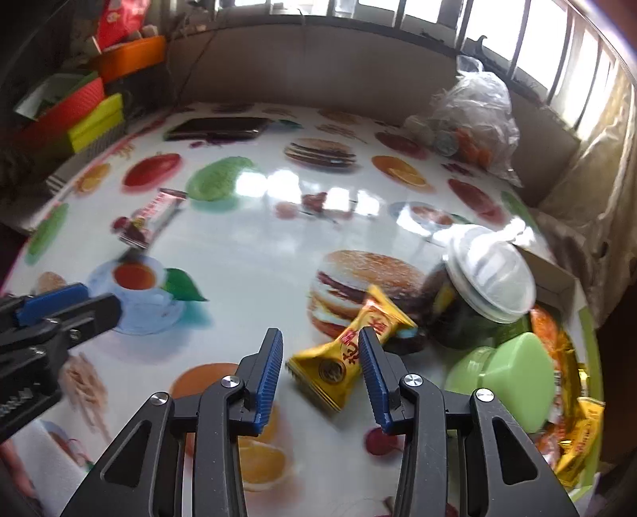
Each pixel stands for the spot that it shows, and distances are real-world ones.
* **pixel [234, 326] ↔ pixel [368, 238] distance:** 5.0 inches
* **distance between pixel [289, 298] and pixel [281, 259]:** 1.3 inches
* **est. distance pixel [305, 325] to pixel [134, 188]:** 10.0 inches
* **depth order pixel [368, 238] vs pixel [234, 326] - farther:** pixel [368, 238]
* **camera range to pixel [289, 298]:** 6.3 inches
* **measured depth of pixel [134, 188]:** 8.6 inches
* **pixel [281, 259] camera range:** 7.1 inches
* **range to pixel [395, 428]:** 2.5 inches
